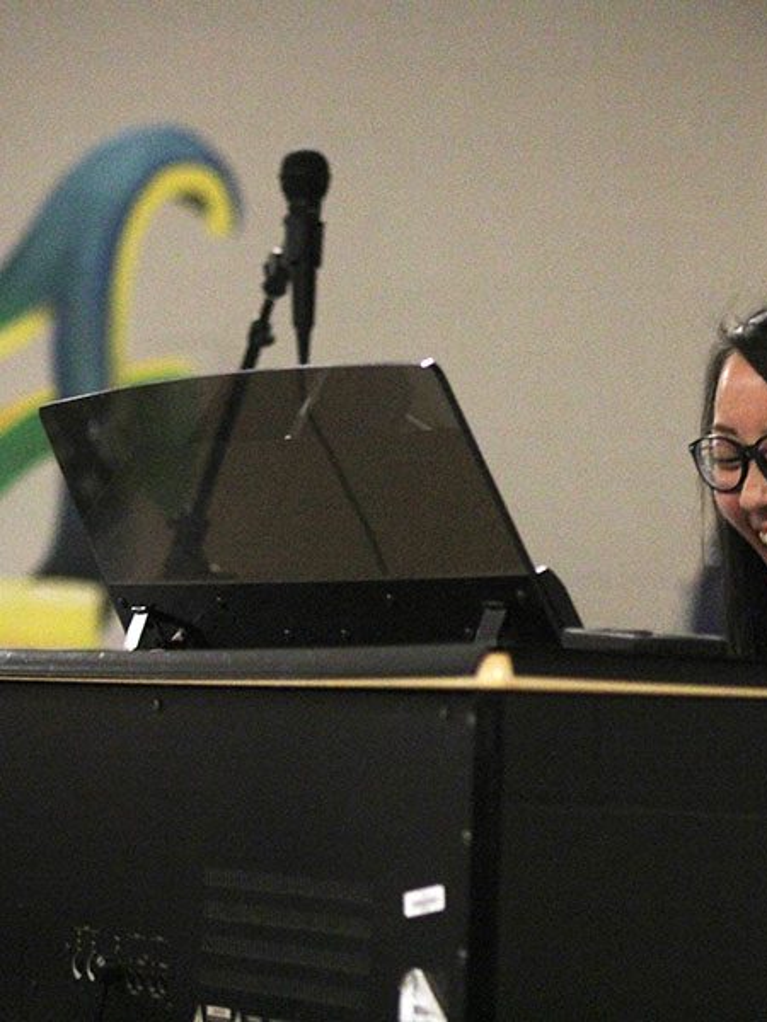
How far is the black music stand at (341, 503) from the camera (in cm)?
356.5
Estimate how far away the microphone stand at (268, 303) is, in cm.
462.4
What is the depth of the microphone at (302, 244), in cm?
466.1
